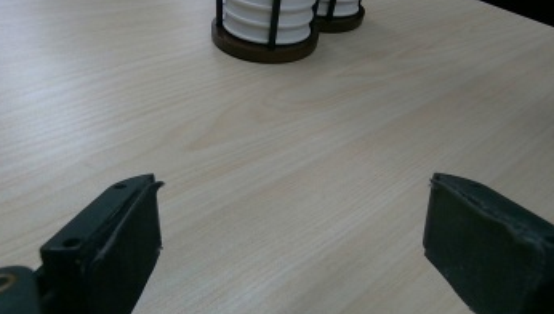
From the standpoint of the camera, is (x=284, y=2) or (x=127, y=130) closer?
(x=127, y=130)

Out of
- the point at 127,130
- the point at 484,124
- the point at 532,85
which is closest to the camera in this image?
the point at 127,130

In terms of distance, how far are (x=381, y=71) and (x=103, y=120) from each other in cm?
23.8

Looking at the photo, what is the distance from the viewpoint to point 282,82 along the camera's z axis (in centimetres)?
29.1

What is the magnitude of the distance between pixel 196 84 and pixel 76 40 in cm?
13.0

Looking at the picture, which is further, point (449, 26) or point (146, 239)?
point (449, 26)

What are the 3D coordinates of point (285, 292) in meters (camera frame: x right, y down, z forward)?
(0.004, 0.063, 0.159)

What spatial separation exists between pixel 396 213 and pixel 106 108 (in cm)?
20.6

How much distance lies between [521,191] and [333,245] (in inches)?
5.33

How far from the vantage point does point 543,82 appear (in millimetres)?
336

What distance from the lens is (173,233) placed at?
0.578 feet

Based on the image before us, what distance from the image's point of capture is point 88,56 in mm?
293

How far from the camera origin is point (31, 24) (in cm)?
32.5

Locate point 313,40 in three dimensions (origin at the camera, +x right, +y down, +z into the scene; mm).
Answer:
(33, -108, 329)

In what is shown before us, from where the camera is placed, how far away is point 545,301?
0.210 ft

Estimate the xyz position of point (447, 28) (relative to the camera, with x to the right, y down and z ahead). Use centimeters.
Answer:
(19.8, -15.0, 41.3)

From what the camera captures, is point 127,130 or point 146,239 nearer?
point 146,239

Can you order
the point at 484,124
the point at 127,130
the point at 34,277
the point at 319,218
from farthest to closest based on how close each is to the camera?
the point at 484,124, the point at 127,130, the point at 319,218, the point at 34,277

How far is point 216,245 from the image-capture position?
0.173 meters

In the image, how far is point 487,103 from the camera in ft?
0.982

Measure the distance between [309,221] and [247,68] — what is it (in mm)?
165

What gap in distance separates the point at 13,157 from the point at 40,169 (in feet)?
0.071

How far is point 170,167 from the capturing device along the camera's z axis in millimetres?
209
